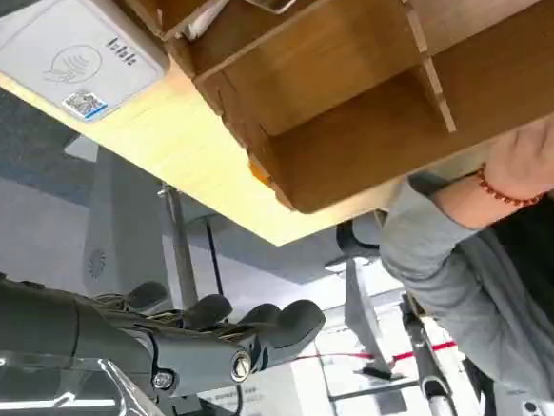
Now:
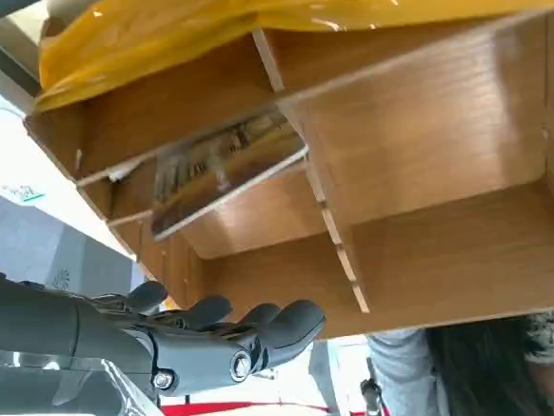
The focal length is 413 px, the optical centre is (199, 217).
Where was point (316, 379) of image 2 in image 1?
[354, 329]
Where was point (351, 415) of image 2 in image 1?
[394, 359]
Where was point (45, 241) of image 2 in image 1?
[69, 235]
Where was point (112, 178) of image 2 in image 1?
[190, 36]
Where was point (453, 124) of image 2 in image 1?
out of view
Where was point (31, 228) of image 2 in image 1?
[54, 225]
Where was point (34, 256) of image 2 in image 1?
[61, 253]
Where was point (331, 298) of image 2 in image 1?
[415, 133]
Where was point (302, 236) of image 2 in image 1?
[371, 88]
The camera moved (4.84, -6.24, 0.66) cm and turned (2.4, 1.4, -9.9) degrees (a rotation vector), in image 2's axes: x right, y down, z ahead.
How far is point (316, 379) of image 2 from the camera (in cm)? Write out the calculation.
Same point in image 1: (354, 329)
Lens distortion: small
With the camera's turn undone = (354, 329) rotated by (-2.4, -1.4, 9.9) degrees = (322, 371)
Disparity in y = 371 − 379 = -8 px, too small to triangulate
Estimated depth ≈ 323.8 cm
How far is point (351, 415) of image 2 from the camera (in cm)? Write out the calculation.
Same point in image 1: (394, 359)
Lens distortion: small
With the camera's turn undone = (394, 359) rotated by (-2.4, -1.4, 9.9) degrees = (356, 408)
Disparity in y = 408 − 415 = -7 px, too small to triangulate
Estimated depth ≈ 336.2 cm
